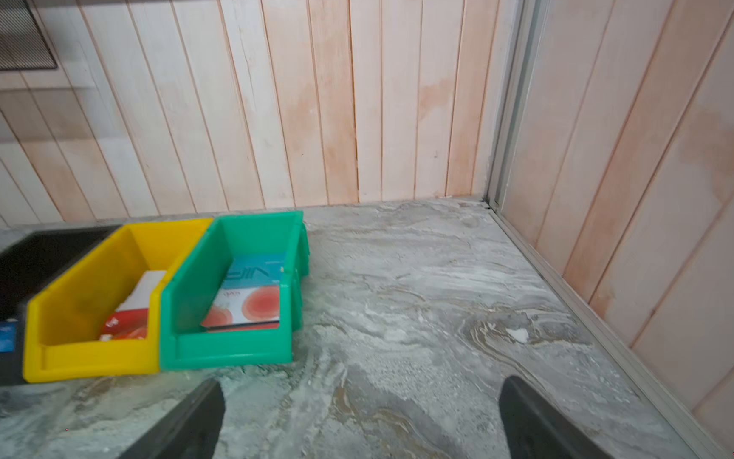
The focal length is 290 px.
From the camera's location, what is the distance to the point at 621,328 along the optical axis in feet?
1.181

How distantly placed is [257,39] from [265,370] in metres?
0.477

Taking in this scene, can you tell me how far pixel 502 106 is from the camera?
0.533 meters

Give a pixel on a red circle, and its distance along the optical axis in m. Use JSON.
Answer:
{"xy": [247, 309], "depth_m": 0.321}

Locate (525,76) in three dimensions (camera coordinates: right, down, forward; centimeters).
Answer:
(26.6, -24.1, 48.8)

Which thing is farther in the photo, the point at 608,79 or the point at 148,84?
the point at 148,84

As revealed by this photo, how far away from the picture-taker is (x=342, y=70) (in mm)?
501

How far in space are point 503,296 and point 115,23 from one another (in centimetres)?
69.6

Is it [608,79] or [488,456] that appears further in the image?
[608,79]

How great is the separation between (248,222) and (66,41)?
43.7cm

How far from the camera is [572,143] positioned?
415mm

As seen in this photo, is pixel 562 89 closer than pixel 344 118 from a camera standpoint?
Yes

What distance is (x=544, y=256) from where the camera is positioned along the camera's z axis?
19.34 inches

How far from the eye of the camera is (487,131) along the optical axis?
0.563 m

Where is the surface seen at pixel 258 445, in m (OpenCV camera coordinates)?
(-0.089, 0.165, 0.229)

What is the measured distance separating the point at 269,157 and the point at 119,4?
0.302 m

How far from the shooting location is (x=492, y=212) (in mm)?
542

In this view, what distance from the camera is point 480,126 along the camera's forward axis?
21.96 inches
